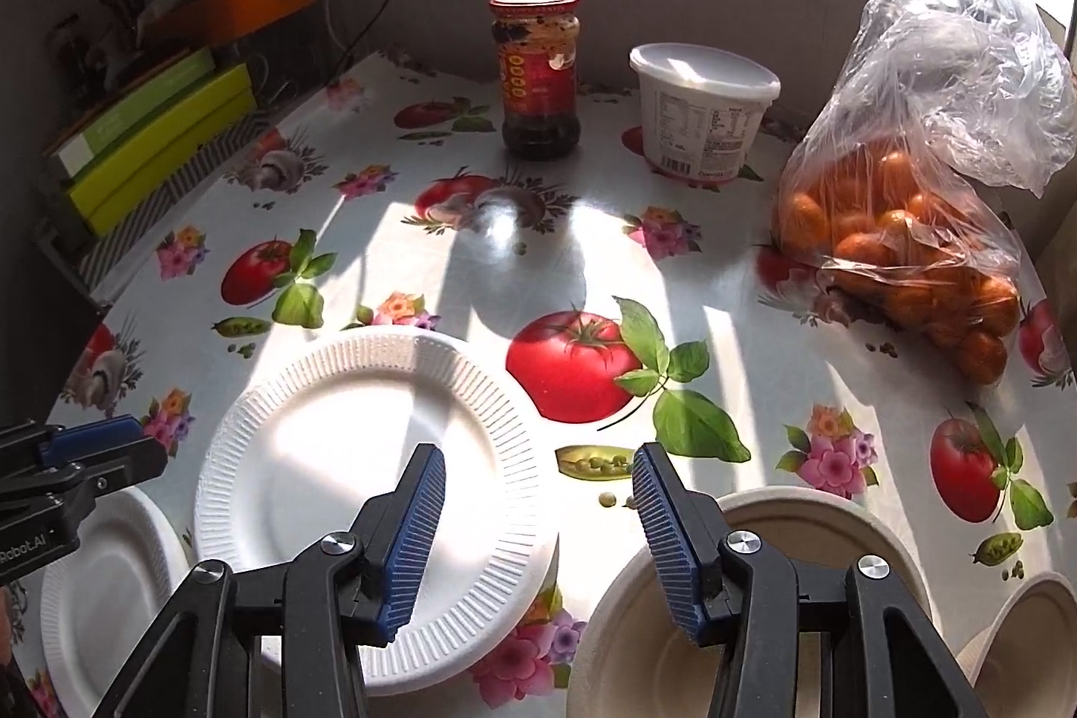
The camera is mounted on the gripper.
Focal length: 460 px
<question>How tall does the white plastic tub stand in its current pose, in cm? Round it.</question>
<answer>It's 9 centimeters tall.</answer>
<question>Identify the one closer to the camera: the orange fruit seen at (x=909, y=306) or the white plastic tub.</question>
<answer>The orange fruit is nearer.</answer>
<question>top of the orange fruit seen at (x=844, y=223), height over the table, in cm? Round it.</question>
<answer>It reaches 4 centimeters.</answer>
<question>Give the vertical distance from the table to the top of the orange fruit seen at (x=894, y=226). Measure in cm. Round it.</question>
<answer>It reaches 6 centimeters.</answer>
